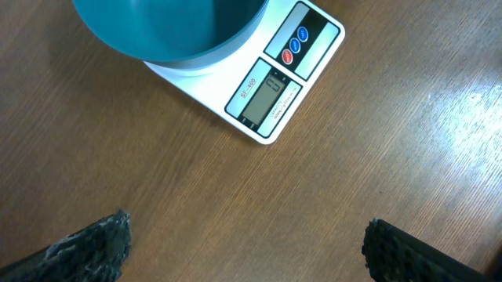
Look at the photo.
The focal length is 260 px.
Q: how far left right up down to get on the display seen at [269, 91]
Tell me briefly.
A: The offset is 19 millimeters right and 2 millimeters up.
Q: Quick check: fingertips to the white scale seen at [253, 86], along the approach axis, how far? Tell me briefly.
A: That'd be 194 millimeters.
Q: Along the approach direction, how far must the gripper still advance to reach the display seen at [269, 91]? Tell me briefly.
A: It's 192 millimeters.
Q: sideways and vertical correction to aim the gripper at the white scale seen at [253, 86]? Tell me briefly.
A: The move is 3 millimeters right and 7 millimeters up.
